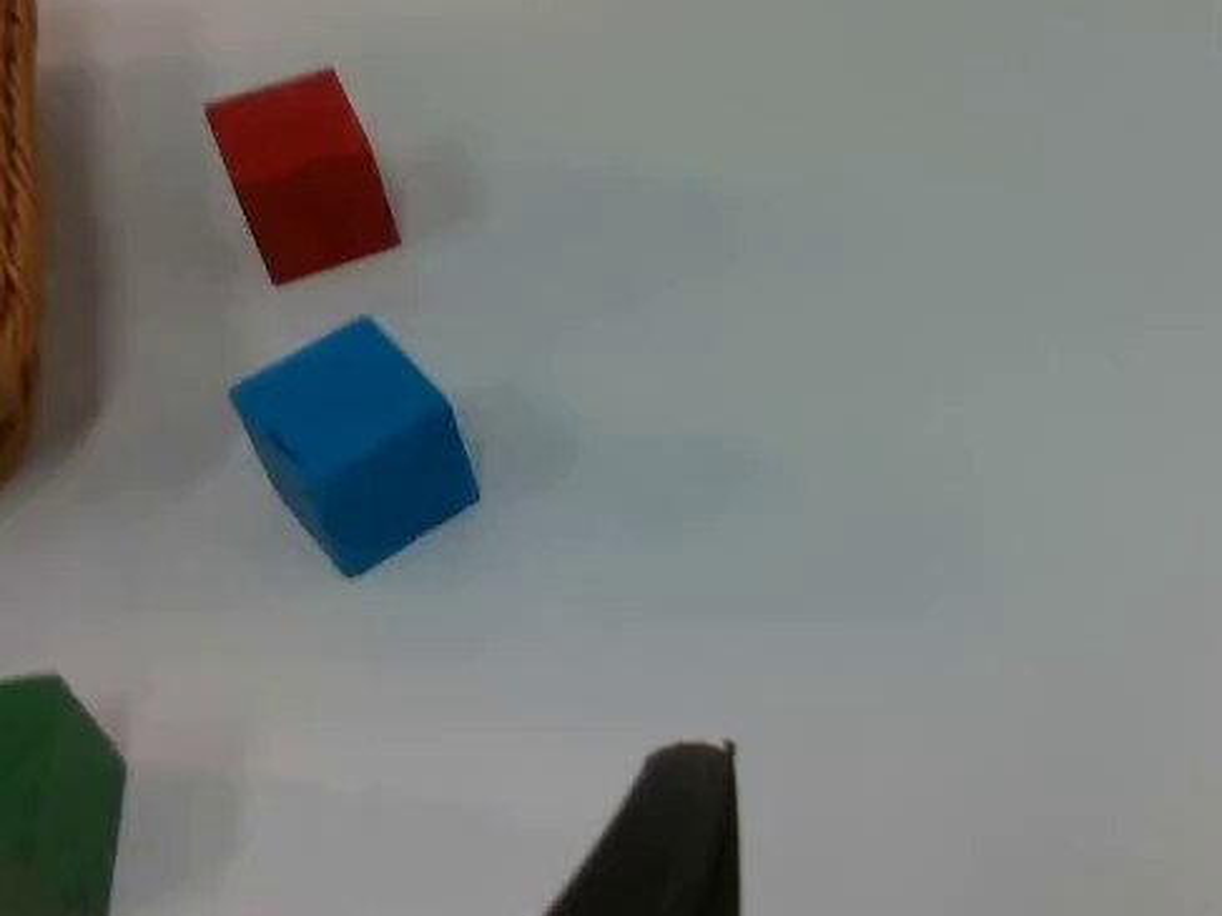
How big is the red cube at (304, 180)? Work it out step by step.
True size ≈ 6.7 cm
Endpoints: (273, 86), (332, 264)
Size in the image = sqrt((332 - 273)^2 + (264 - 86)^2) = 188 px
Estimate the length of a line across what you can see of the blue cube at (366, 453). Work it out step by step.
True size ≈ 6.7 cm
Endpoints: (302, 350), (417, 535)
Size in the image = sqrt((417 - 302)^2 + (535 - 350)^2) = 218 px
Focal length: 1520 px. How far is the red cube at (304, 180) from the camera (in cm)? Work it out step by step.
Distance from the camera = focal length * true size / size in the image = 1520 * 6.7 / 188 = 54.2 cm
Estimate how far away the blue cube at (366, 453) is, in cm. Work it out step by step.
Distance from the camera = focal length * true size / size in the image = 1520 * 6.7 / 218 = 46.7 cm
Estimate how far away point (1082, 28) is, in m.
0.65
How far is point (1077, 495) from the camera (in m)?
0.49
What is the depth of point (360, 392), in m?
0.46
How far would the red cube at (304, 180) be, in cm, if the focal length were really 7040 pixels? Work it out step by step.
Distance from the camera = focal length * true size / size in the image = 7040 * 6.7 / 188 = 250.9 cm
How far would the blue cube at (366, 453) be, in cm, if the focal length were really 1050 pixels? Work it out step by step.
Distance from the camera = focal length * true size / size in the image = 1050 * 6.7 / 218 = 32.3 cm
